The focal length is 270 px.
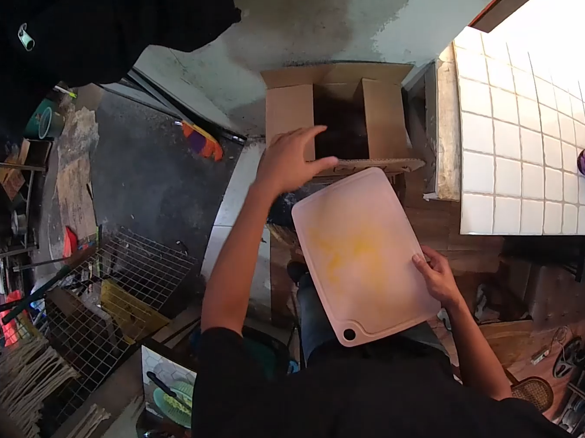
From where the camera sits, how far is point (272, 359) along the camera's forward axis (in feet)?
3.417

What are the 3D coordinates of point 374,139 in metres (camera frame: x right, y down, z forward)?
(0.185, -0.187, 0.577)

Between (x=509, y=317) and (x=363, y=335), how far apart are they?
1.282 m

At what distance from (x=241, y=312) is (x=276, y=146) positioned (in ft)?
0.943

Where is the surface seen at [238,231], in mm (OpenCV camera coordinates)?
(-82, 18, 400)

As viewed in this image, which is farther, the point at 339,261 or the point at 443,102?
the point at 339,261

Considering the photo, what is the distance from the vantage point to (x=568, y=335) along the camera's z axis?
131.1 centimetres

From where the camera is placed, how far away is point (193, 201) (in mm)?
1442

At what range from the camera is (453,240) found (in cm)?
130.1

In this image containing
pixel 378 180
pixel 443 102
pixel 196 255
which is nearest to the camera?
pixel 443 102

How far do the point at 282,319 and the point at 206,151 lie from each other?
1.029 metres

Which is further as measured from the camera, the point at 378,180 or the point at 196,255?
the point at 196,255

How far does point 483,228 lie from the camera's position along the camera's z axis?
429mm

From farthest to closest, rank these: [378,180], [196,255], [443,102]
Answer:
[196,255] → [378,180] → [443,102]

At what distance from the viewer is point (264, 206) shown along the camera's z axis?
0.427 meters

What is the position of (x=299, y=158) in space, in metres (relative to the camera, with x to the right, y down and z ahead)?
(0.011, -0.103, 0.449)

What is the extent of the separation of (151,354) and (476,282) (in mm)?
1773

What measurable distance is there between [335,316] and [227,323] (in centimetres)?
26.9

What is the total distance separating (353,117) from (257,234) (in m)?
0.536

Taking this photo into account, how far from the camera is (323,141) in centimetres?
80.6

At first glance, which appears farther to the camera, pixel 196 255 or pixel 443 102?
pixel 196 255

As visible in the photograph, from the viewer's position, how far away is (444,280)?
440 mm

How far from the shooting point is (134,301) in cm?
106.2
